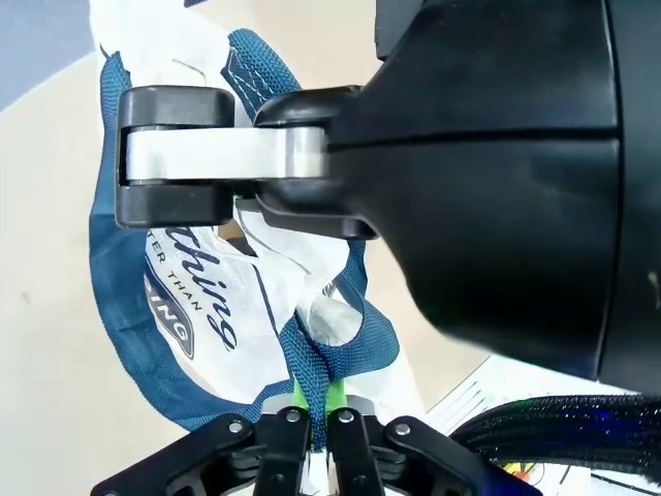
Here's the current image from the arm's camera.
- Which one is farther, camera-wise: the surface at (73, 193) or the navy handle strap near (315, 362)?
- The surface at (73, 193) is farther.
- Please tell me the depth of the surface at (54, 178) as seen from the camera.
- Its depth is about 30.0cm.
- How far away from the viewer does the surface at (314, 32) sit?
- I'd say 37.8cm.
